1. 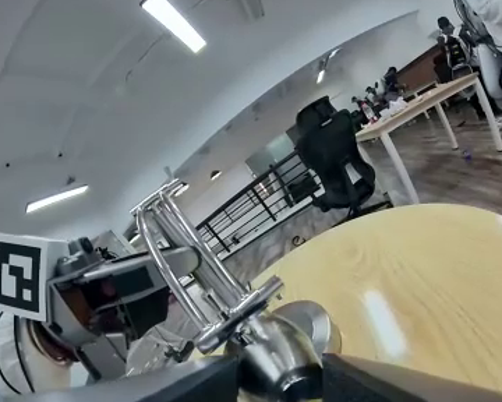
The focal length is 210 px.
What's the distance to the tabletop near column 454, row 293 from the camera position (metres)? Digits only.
0.14
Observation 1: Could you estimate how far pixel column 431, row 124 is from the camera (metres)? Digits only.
3.39
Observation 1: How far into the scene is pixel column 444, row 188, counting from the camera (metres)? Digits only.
1.47
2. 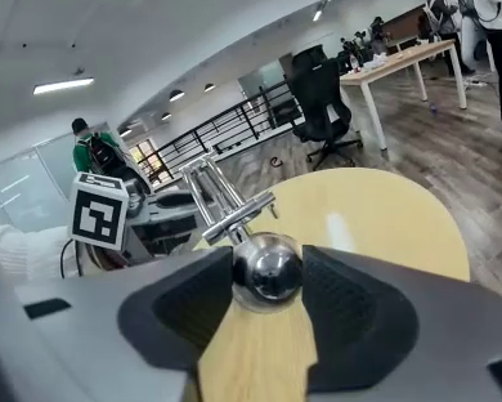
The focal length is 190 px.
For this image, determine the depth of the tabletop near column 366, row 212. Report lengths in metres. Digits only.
0.35
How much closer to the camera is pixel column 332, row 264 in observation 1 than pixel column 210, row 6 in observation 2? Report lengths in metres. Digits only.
2.18
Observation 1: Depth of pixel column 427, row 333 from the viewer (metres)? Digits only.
0.13
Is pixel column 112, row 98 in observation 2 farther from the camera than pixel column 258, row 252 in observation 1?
Yep.
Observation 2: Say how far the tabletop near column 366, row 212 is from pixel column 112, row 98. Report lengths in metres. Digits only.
5.80
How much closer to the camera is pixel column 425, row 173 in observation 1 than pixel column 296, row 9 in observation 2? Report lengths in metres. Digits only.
0.50
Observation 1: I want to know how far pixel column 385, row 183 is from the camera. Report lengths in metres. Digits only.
2.42
